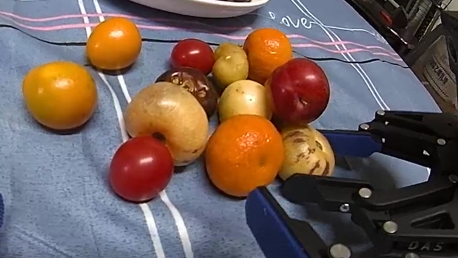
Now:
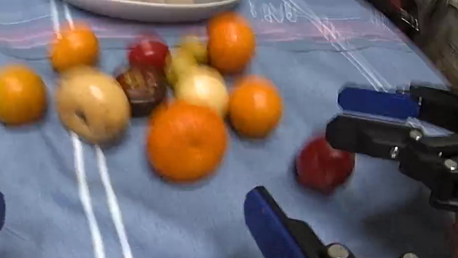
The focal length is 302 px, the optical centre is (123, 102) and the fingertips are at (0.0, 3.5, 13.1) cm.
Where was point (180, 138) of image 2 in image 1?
[249, 155]
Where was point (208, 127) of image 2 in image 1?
[272, 142]
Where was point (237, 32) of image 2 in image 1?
[276, 40]
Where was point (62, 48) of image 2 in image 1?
[101, 39]
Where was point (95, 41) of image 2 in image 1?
[138, 34]
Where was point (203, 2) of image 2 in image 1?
[231, 0]
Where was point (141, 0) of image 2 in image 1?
out of view
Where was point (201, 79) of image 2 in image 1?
[249, 86]
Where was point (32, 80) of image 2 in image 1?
[79, 77]
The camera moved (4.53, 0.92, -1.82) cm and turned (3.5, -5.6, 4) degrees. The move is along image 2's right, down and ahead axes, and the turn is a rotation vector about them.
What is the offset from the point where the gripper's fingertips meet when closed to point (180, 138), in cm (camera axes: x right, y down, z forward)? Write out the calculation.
Match in image 1: (249, 155)
Lens distortion: noticeable, but triangulation still works here
With the camera's turn undone = (249, 155) rotated by (-3.5, 5.6, -4) degrees = (291, 167)
Shift in x = 291 - 180 = 111 px
Pixels from centre = 291 - 123 = 168 px
Depth = (focal length · move right - pixels from centre · move ahead) / shift = (302 · 4.53 - 168 · (-1.82)) / 111 = (1368.06 - (-305.76)) / 111 = 1673.82 / 111 = 15.1 cm
Right of the camera = (x - centre x) · depth / focal length = (180 - 123) · 15.1 / 302 = 2.8 cm
Down from the camera = (y - centre y) · depth / focal length = (138 - 102) · 15.1 / 302 = 1.8 cm
From the fingertips = (right, down, depth) - fingertips = (2.8, 1.8, 15.1) - (0.0, 3.5, 13.1) = (2.8, -1.7, 2.0) cm
Would the fingertips close on that exact spot? no
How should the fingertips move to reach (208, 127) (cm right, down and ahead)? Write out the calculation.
Match in image 1: (272, 142)
Lens distortion: too large to triangulate
Depth by eye ≈ 14.9 cm
Right of the camera = (x - centre x) · depth / focal length = (208 - 123) · 14.9 / 302 = 4.2 cm
Down from the camera = (y - centre y) · depth / focal length = (127 - 102) · 14.9 / 302 = 1.2 cm
From the fingertips = (right, down, depth) - fingertips = (4.2, 1.2, 14.9) - (0.0, 3.5, 13.1) = (4.2, -2.3, 1.8) cm
Would the fingertips close on that exact spot? no
